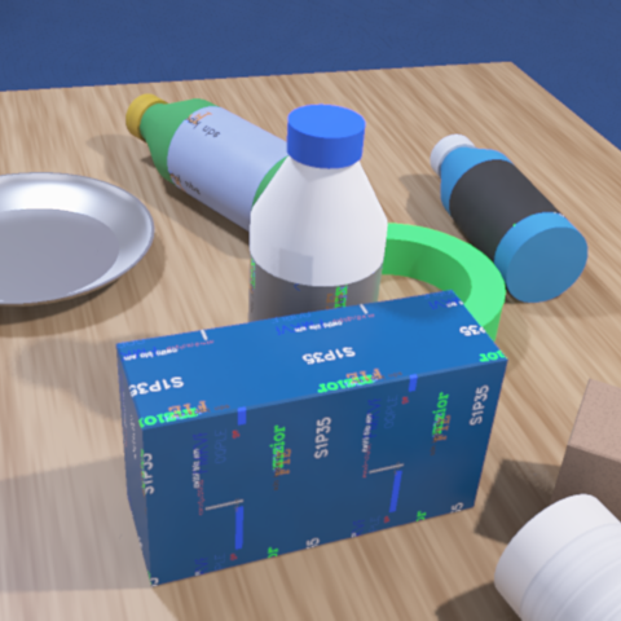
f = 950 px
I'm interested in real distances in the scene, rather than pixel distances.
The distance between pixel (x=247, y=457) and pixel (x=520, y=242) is 23.0 centimeters.
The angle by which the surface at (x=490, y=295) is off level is 0°.
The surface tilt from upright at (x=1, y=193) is 57°.
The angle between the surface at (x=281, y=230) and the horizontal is 62°.
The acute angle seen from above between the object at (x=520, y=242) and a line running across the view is 73°.
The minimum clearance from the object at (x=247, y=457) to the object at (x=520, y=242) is 11.5 centimeters.
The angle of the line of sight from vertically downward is 54°.
